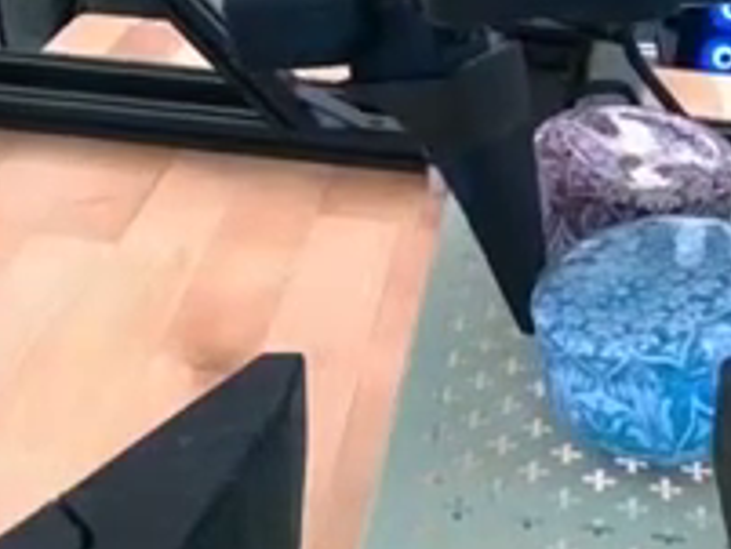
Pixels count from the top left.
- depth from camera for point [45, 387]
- 51.6 centimetres
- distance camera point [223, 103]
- 71.9 centimetres
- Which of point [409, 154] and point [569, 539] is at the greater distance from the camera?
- point [409, 154]
